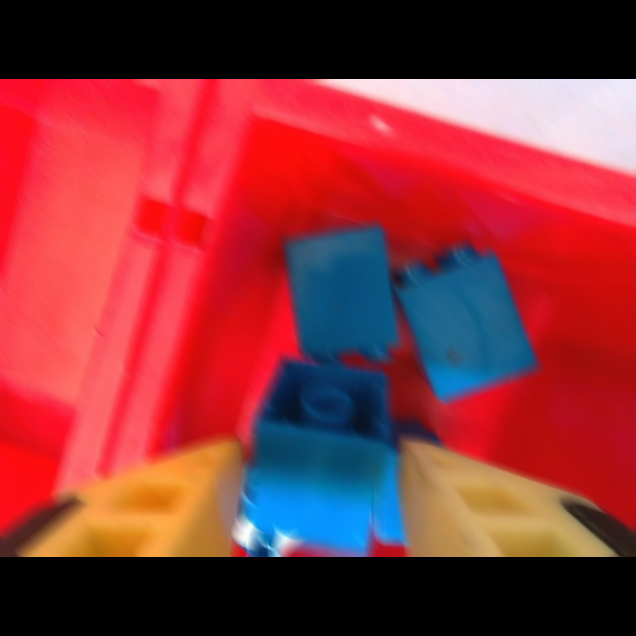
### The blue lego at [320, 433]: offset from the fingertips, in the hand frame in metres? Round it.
left 0.00, up 0.01 and back 0.00

